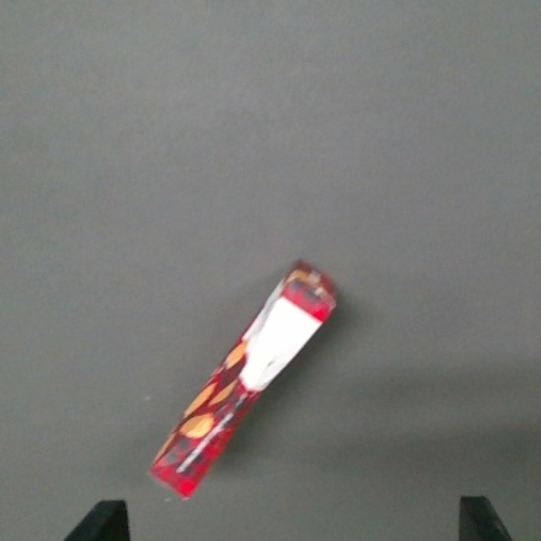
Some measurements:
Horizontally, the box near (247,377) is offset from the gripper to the left.
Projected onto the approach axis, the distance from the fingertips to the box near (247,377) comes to 27.7 cm.
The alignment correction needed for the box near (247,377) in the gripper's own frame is 5.2 cm left and 3.6 cm down.
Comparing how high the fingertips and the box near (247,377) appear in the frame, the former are lower.
